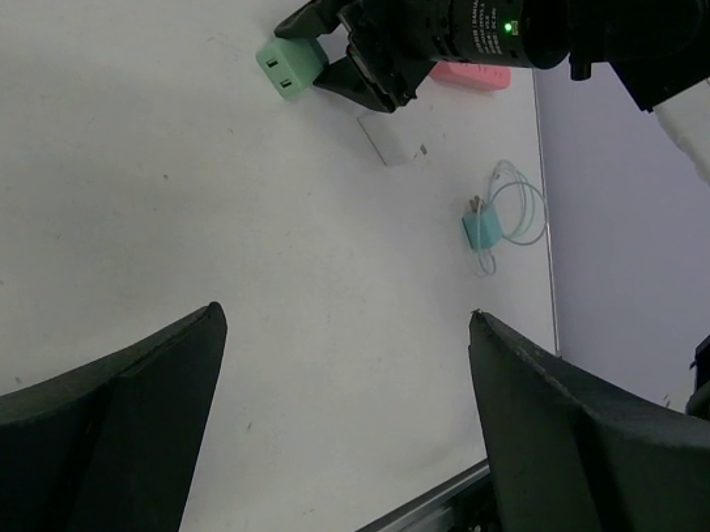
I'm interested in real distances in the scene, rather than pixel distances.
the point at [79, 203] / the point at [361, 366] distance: 259 millimeters.
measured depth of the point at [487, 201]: 618 millimeters.
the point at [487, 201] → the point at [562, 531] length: 567 millimeters.
